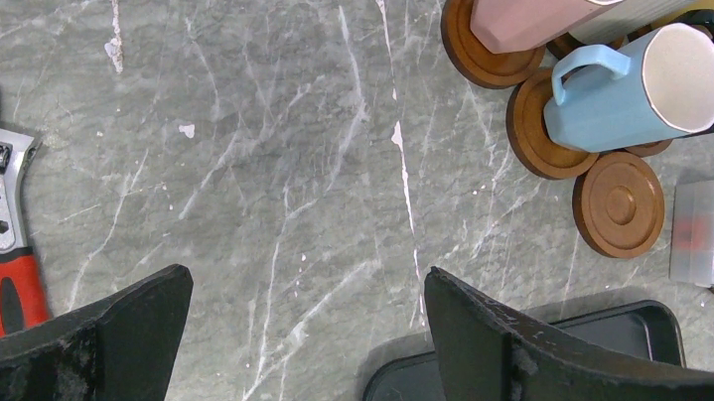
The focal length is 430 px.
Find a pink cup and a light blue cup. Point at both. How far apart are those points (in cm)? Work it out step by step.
Pink cup: at (526, 12), depth: about 32.7 cm
Light blue cup: at (646, 95), depth: about 30.4 cm
Offset across the image: about 10.3 cm
Depth offset = 32.7 - 30.4 = 2.3 cm
Distance = sqrt(offset across the image^2 + depth offset^2) = sqrt(10.3^2 + 2.3^2) = 10.6 cm
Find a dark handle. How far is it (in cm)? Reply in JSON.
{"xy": [15, 300], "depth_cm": 28.5}
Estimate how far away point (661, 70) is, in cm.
31.3
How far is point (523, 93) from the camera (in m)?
0.407
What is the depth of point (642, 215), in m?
0.441
